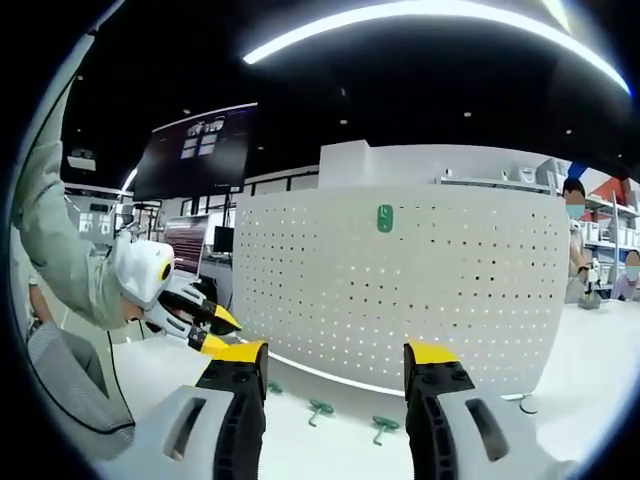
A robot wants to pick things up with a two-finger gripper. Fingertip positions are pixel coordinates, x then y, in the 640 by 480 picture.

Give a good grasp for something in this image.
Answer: [[305, 396], [331, 422]]

